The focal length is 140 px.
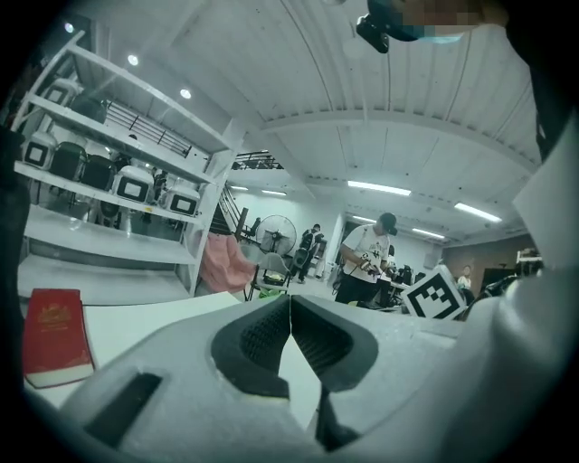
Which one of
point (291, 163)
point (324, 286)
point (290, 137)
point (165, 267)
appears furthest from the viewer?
point (324, 286)

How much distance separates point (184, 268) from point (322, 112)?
278.9 centimetres

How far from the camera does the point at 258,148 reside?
16.511 feet

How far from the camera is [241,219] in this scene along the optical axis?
464.9 cm

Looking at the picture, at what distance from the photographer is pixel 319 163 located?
2960 millimetres

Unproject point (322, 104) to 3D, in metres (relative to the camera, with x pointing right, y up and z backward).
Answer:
(0.441, 1.675, -1.445)

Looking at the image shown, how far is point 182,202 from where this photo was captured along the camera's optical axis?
3.418 ft

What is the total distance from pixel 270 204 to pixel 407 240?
5.63m

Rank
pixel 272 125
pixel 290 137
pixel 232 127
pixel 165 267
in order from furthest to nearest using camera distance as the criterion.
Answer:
pixel 290 137
pixel 272 125
pixel 232 127
pixel 165 267

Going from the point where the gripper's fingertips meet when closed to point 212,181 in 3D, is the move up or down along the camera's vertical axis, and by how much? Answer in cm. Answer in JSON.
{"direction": "up", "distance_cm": 51.7}

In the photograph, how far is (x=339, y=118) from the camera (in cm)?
140.1

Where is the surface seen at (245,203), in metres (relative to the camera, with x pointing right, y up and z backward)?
(-1.982, 1.132, -5.914)

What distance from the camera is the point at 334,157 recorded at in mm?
2562

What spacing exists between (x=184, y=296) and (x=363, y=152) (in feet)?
11.00

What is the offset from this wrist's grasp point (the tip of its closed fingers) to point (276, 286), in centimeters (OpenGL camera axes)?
(-18.4, -70.9, -159.5)

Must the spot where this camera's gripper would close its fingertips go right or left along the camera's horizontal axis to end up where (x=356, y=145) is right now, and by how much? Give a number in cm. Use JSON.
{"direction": "right", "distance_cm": 112.7}

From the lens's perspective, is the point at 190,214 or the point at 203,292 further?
the point at 203,292

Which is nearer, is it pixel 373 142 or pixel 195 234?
pixel 195 234

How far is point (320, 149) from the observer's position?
8.085ft

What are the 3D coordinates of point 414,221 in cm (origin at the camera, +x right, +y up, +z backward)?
(458.7, 26.0, -399.4)

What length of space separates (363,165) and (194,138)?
2881 millimetres

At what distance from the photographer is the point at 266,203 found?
552.2cm

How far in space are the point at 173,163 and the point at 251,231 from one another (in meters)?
4.73

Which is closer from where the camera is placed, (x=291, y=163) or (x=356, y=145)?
(x=356, y=145)

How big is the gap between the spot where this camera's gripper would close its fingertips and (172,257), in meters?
1.52

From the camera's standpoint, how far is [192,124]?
3.006ft

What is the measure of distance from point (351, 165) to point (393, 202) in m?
2.04
